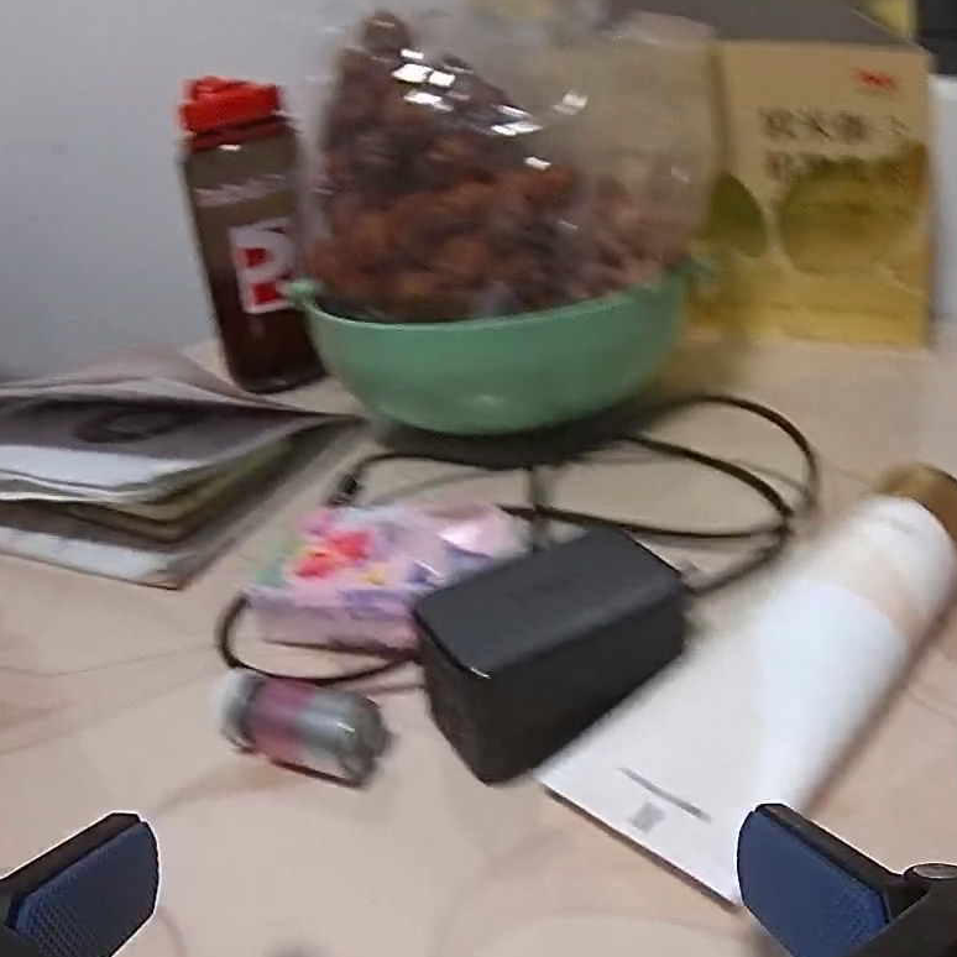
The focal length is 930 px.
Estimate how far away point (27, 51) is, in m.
0.58
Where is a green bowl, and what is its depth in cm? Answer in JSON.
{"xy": [486, 375], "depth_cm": 35.1}
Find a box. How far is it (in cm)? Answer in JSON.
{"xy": [822, 74], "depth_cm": 38.2}
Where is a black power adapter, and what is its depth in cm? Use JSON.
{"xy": [540, 643], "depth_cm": 22.4}
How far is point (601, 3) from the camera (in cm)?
28.8
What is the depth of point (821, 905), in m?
0.12
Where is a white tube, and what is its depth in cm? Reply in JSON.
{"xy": [768, 705], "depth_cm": 21.6}
